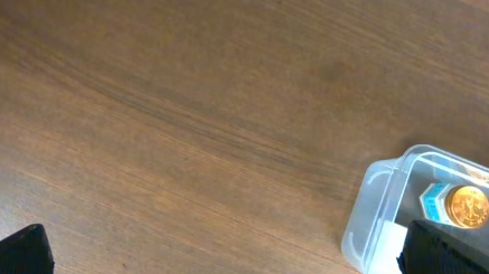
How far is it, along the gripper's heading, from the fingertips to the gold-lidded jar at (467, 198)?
Approx. 20.0 centimeters.
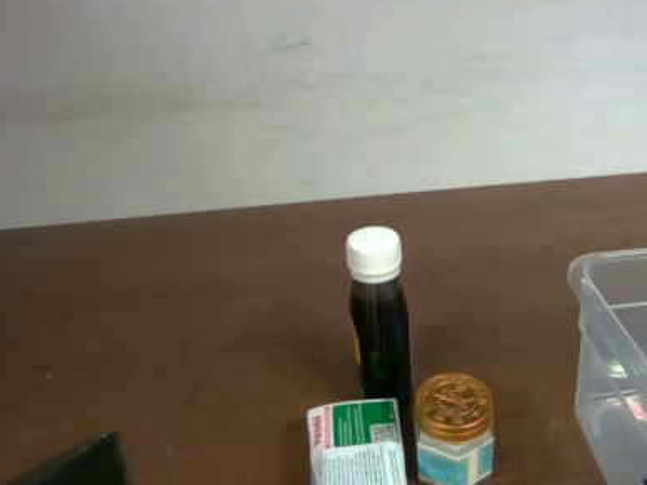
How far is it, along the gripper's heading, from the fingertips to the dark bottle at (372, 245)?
Approx. 19.1 centimeters.
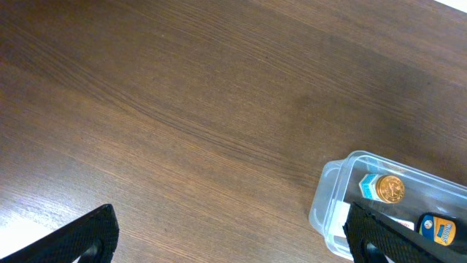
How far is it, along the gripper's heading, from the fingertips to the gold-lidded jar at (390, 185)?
Approx. 20.1 centimeters.
